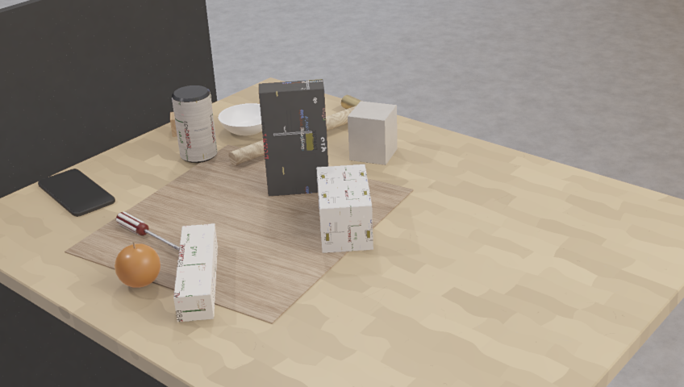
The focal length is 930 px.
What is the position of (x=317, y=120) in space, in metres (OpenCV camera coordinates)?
(-0.038, -0.114, 1.446)

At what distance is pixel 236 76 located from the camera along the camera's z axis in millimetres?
4322

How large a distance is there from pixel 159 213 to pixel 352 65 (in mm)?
2991

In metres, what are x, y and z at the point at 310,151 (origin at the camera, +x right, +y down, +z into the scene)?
(-0.049, -0.067, 1.471)

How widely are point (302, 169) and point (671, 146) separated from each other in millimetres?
2411

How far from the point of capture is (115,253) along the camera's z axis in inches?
54.04

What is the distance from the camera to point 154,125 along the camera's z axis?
201.1 cm

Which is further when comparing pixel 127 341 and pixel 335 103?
pixel 335 103

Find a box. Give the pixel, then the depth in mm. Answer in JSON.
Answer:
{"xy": [373, 132], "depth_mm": 1566}

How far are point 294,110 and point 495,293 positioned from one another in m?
0.428

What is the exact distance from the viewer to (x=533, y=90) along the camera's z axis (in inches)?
158.46

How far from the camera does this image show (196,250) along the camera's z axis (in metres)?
1.295

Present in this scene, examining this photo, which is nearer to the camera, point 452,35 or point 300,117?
point 300,117

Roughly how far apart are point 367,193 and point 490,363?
1.101ft

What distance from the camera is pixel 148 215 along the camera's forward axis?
1467mm

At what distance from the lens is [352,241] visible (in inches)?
52.84

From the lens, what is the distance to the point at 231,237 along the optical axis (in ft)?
4.589

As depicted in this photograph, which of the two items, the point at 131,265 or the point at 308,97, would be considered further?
the point at 308,97
